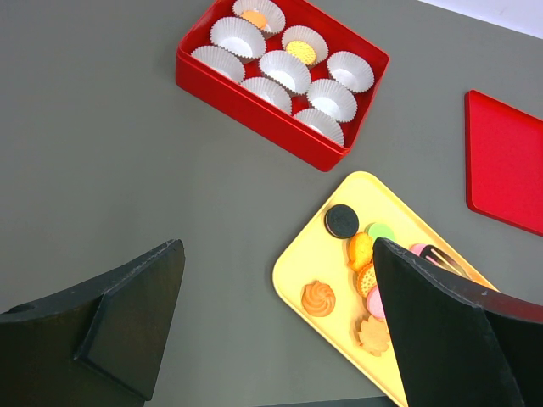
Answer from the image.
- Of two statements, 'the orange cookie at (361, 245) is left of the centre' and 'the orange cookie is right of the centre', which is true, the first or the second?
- The second
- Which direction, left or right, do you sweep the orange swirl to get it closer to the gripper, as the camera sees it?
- Left
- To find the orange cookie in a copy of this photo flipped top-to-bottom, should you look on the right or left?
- Right
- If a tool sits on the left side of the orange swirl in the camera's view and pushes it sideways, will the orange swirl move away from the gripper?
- Yes
